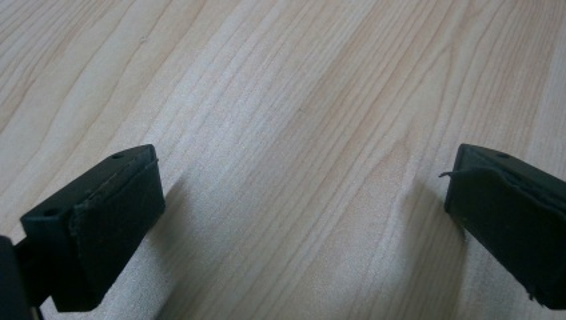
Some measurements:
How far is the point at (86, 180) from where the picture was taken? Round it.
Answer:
6 cm
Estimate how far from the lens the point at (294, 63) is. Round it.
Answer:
12 cm
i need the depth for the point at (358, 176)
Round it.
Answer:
10 cm
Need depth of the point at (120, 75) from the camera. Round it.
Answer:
12 cm
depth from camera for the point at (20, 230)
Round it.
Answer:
9 cm
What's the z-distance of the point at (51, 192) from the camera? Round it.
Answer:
10 cm
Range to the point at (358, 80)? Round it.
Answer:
11 cm
